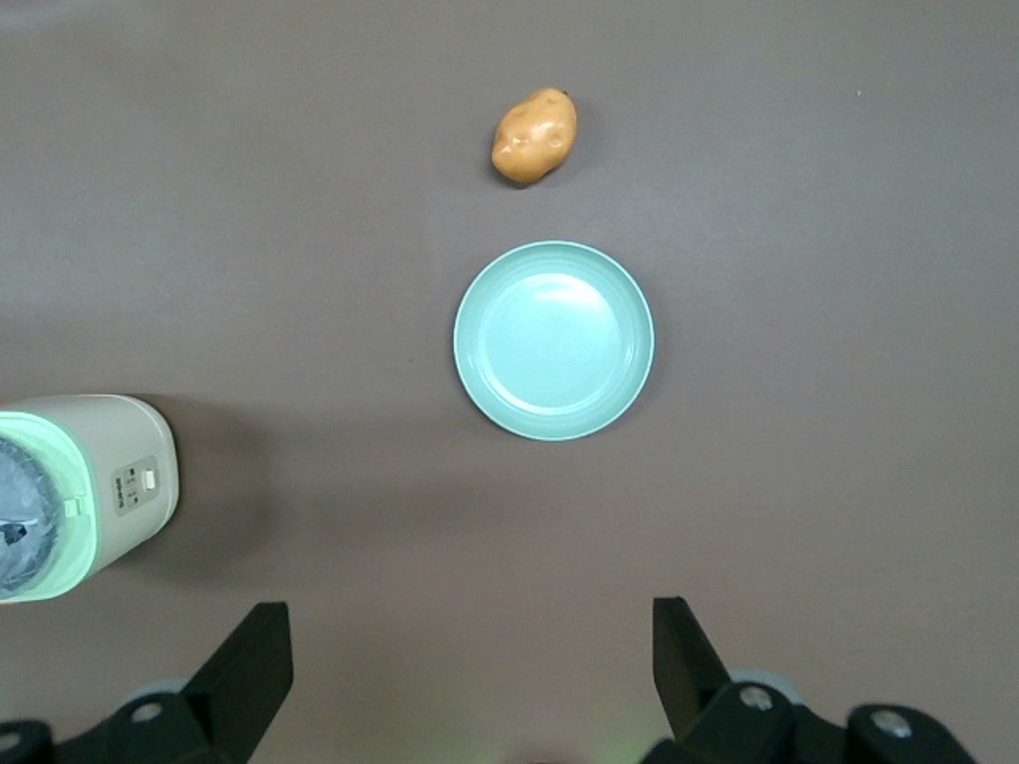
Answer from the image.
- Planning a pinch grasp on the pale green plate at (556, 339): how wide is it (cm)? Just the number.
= 20.1
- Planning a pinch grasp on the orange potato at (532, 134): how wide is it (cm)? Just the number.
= 9.1
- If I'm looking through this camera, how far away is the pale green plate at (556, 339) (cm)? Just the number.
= 62.3
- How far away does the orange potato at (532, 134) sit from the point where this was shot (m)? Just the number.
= 0.562
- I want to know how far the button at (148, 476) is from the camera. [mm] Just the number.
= 585
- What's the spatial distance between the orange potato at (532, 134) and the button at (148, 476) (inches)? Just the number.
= 19.2
